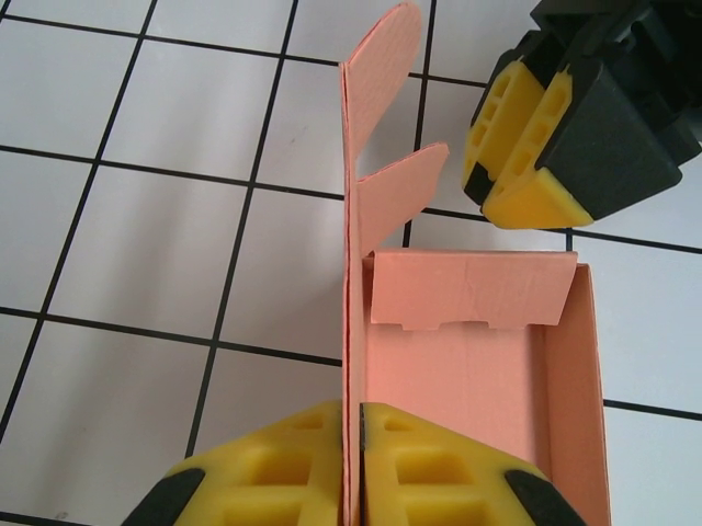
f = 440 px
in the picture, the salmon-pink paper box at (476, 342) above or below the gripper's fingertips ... above
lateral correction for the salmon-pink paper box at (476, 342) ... right
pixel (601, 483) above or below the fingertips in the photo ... below
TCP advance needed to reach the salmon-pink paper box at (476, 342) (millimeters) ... 129
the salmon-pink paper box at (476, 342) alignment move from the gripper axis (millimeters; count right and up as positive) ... [69, -73]
